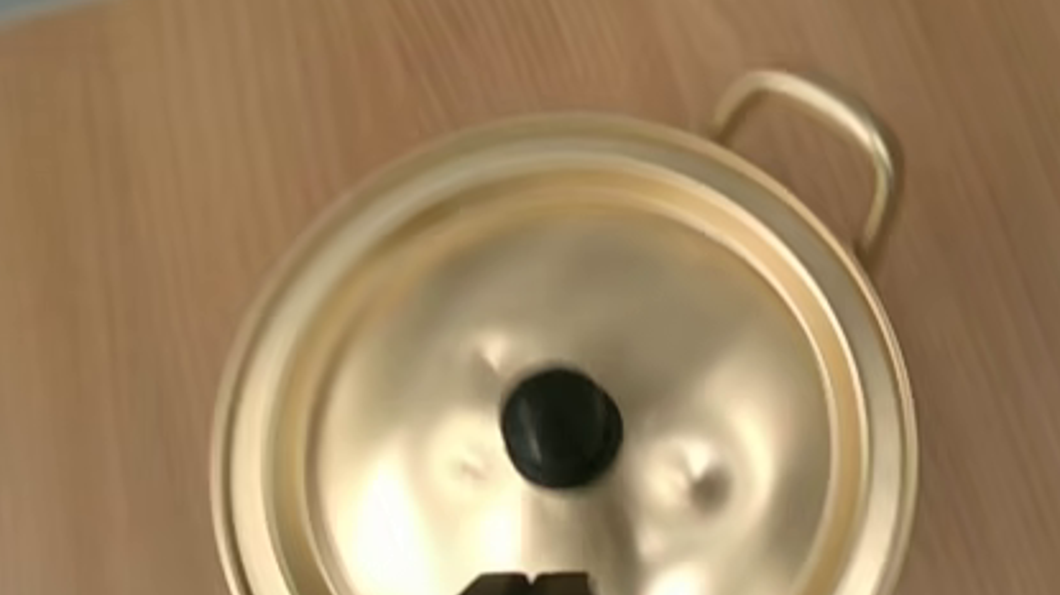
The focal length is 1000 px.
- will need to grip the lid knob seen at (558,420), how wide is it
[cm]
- About 2.7 cm.
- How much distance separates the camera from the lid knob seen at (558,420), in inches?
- 8.6 in or so.
